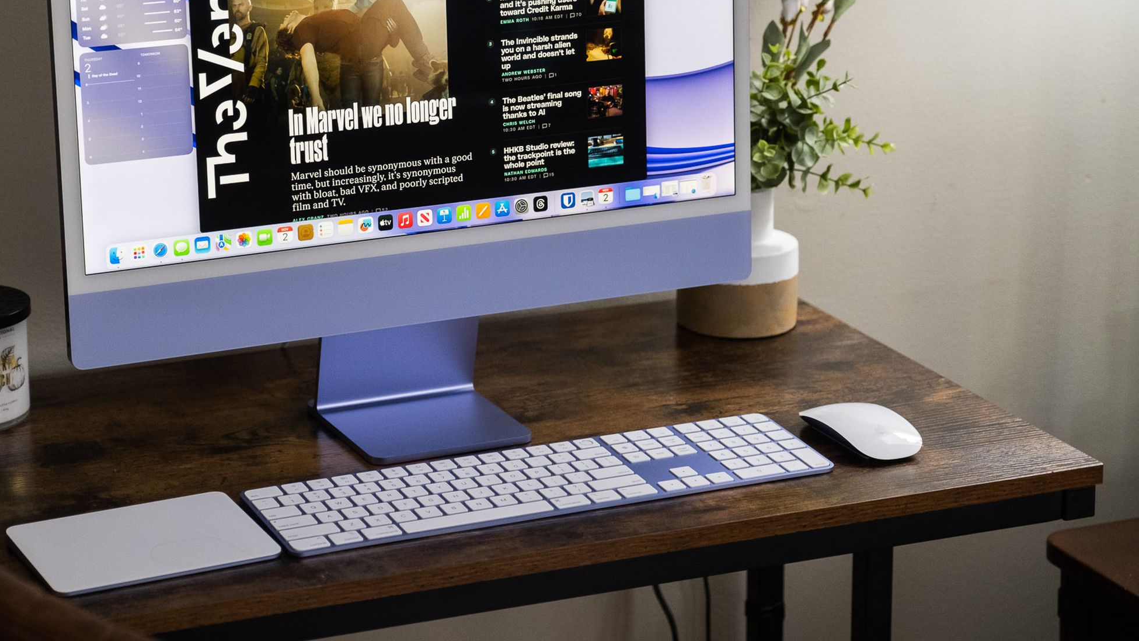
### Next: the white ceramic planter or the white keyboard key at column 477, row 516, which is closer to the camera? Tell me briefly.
Closer: the white keyboard key

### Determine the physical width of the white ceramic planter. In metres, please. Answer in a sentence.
It measures about 0.10 metres.

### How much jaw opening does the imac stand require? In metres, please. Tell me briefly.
Maybe 0.11 metres.

